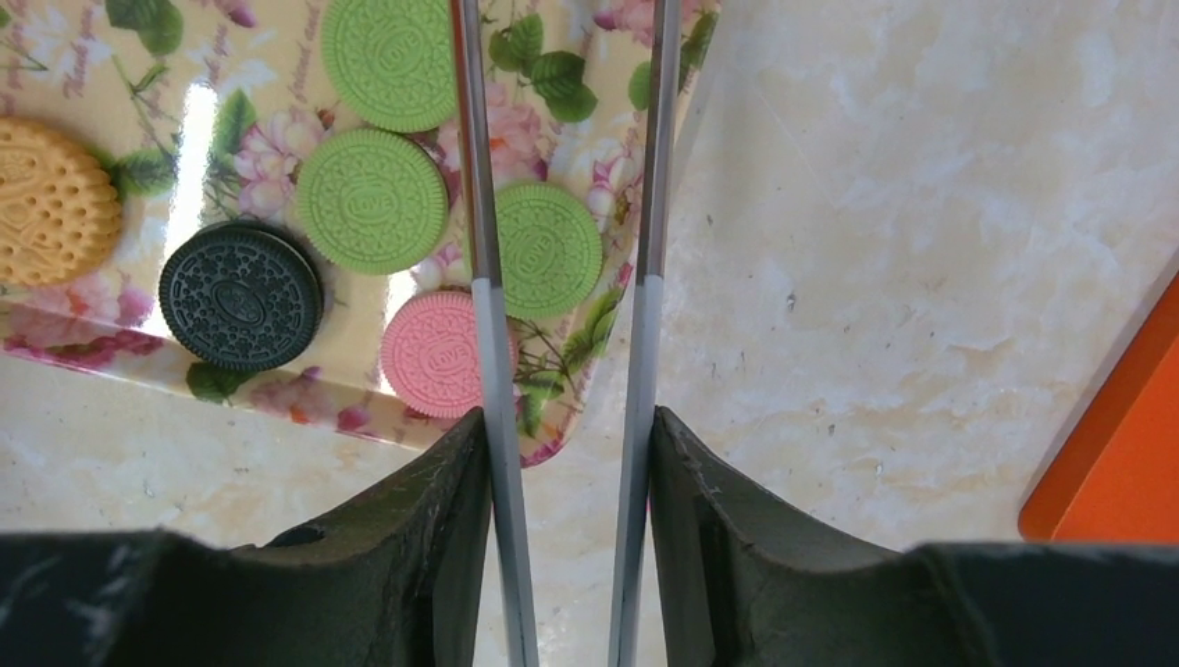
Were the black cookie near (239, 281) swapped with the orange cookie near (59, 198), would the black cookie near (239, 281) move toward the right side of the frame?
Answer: no
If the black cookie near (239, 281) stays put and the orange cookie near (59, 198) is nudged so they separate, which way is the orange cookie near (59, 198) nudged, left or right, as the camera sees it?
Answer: left
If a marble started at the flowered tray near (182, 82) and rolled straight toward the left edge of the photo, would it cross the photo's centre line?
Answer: no
